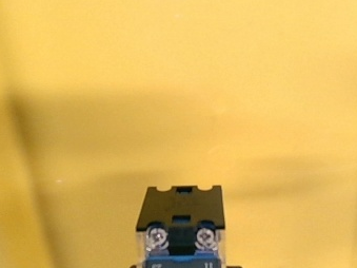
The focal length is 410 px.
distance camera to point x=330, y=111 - 21.7 cm
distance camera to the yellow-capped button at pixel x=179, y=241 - 12.5 cm
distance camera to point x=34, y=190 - 23.1 cm
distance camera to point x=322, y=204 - 23.7 cm
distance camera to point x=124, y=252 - 24.9 cm
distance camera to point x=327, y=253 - 24.8 cm
